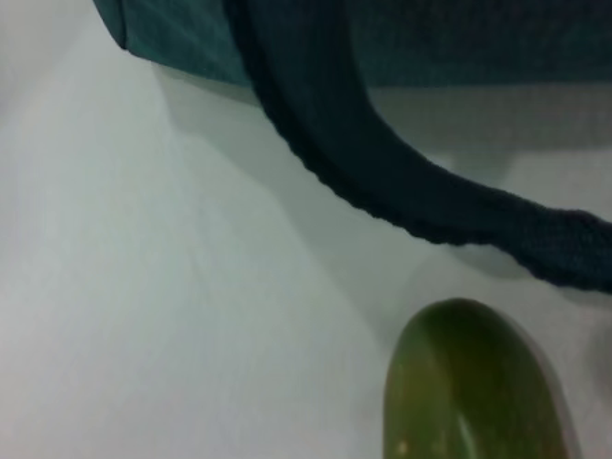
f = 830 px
Input: What's the depth to the spot at pixel (x=611, y=204)? I need it in centimeters.
Output: 23.6 centimeters
Input: How far away does the spot at pixel (x=361, y=151) sit from the point where this was shot? I need it in centimeters.
Output: 14.1 centimeters
Input: Point to the bag handle, then give the depth in centimeters.
Output: (x=409, y=191), 15.0 centimeters
